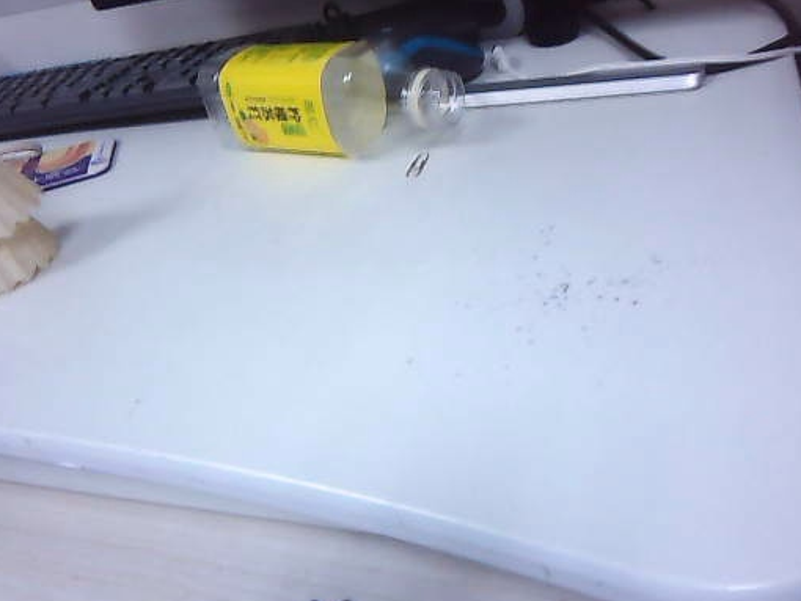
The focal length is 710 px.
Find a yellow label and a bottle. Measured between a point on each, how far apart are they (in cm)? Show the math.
Yellow label: at (269, 83), depth ≈ 42.0 cm
Bottle: at (324, 99), depth ≈ 40.3 cm
Gap in the image plane ≈ 3.7 cm
Depth gap = 42.0 - 40.3 = 1.7 cm
Distance = √(gap in the image plane² + depth gap²) = √(3.7² + 1.7²) = 4.1 cm
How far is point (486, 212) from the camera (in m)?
0.346
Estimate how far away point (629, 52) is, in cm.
46.0
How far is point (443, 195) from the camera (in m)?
0.370
